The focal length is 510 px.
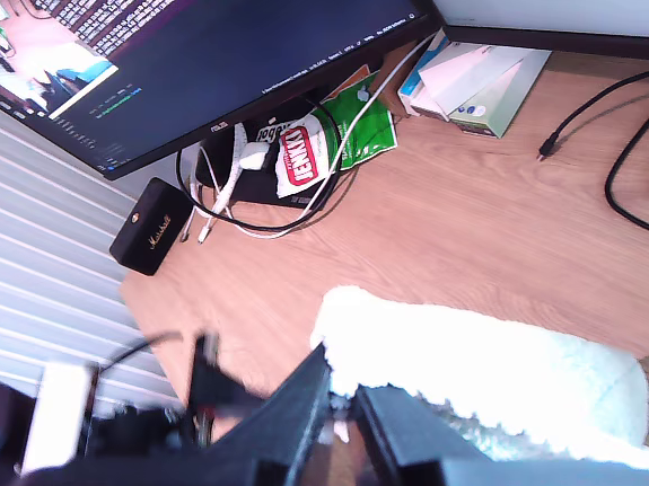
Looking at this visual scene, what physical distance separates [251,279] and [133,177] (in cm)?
38.9

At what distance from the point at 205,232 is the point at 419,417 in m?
0.775

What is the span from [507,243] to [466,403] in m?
0.374

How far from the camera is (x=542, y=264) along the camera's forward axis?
1.383ft

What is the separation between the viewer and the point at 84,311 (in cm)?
95.7

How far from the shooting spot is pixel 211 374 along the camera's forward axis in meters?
0.323

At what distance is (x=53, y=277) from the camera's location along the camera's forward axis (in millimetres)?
907

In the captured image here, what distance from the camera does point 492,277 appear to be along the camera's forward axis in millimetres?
448

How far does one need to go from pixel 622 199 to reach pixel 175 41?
0.457 metres

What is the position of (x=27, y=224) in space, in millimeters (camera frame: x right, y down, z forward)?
(-492, -30, 859)

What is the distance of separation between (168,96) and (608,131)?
0.488 metres

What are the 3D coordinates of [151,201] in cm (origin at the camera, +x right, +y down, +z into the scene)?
(-29.2, -7.1, 87.3)

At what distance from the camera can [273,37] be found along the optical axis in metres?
0.513

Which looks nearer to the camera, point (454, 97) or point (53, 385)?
point (53, 385)

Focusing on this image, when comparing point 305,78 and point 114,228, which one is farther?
point 114,228

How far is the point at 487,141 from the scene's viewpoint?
20.44 inches

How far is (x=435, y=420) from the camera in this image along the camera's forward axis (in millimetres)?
89

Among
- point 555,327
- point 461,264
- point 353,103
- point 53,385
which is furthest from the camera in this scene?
point 353,103

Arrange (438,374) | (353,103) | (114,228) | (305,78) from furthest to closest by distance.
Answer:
(114,228), (353,103), (305,78), (438,374)

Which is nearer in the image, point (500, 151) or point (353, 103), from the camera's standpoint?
point (500, 151)

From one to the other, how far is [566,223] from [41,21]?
0.578m

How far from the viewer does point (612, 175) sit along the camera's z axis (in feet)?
1.347

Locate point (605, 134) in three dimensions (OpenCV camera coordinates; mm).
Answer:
(238, -92, 433)
